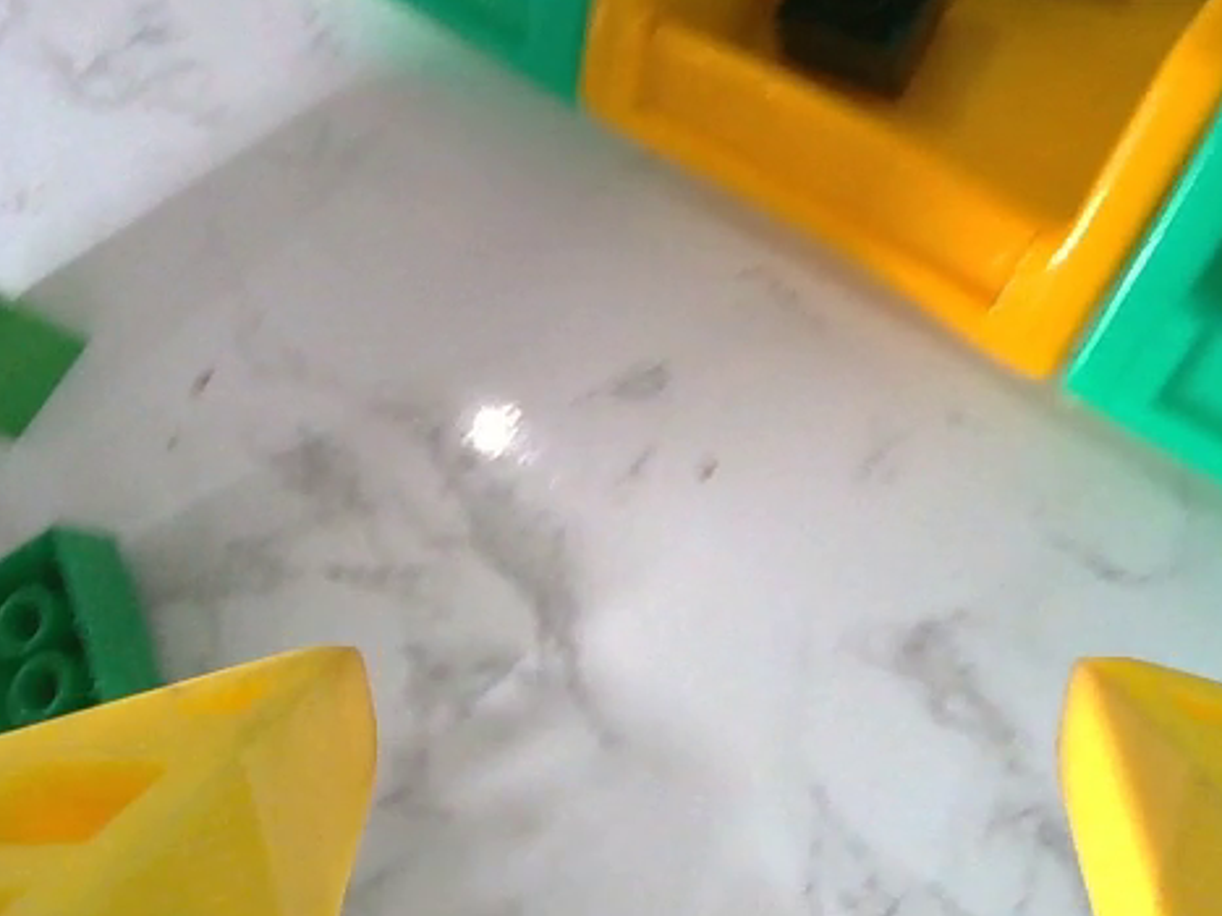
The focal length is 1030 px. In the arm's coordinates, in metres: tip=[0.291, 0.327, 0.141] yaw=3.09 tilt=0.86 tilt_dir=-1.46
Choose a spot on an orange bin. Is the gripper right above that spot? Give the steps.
Orange bin: at (870, 184)
Spot straight below the gripper: (833, 740)
Offset right in the image ≈ 0.015 m
Offset up in the image ≈ 0.100 m
Image right, in the arm's axes = (cos(yaw), sin(yaw)) = (cos(3.09), sin(3.09)) = (-0.999, 0.052)
Image up, in the arm's axes = (-sin(yaw), cos(yaw)) = (-0.052, -0.999)
Move = offset right × image right + offset up × image up = 0.015 × (-0.999, 0.052) + 0.100 × (-0.052, -0.999) = (-0.020, -0.099) m
New position = tip + move = (0.291, 0.327) + (-0.020, -0.099) = (0.271, 0.228) m
Distance to move = √((-0.020)² + (-0.099)²) = 0.101 m
Lined up (within 0.02 m)? 0.101 ≥ 0.02, so no
